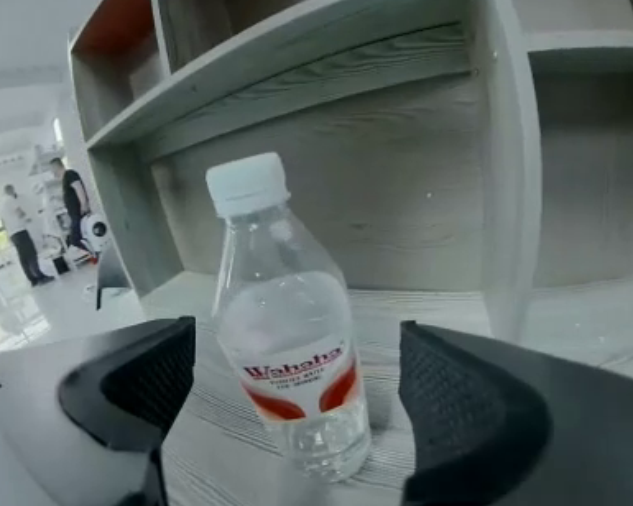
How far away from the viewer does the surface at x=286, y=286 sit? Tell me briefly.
Close to 9 cm.
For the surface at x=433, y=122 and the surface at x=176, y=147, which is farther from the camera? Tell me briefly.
The surface at x=176, y=147 is further.
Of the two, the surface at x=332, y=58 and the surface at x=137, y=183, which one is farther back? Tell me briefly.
That's the surface at x=137, y=183.
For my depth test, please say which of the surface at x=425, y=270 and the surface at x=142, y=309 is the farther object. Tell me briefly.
The surface at x=142, y=309 lies farther out.
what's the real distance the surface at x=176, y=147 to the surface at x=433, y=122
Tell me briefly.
approx 43 cm
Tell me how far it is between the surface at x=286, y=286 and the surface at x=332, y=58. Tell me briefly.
Somewhere around 28 cm.
